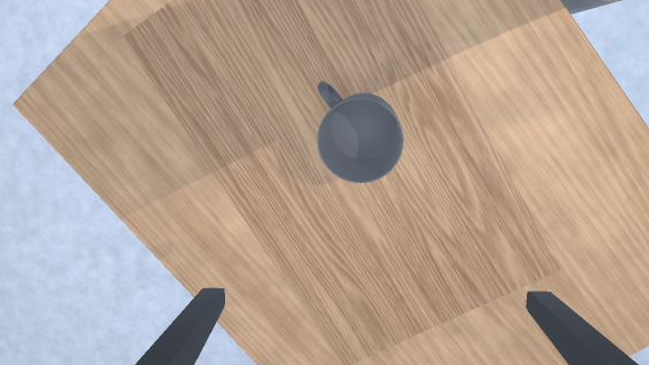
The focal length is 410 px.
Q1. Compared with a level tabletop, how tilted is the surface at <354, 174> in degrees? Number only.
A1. 89

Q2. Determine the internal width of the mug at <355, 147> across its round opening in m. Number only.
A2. 0.09

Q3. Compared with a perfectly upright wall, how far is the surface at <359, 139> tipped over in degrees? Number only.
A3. 90

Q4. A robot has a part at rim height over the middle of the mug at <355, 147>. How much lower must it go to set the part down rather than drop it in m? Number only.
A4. 0.11

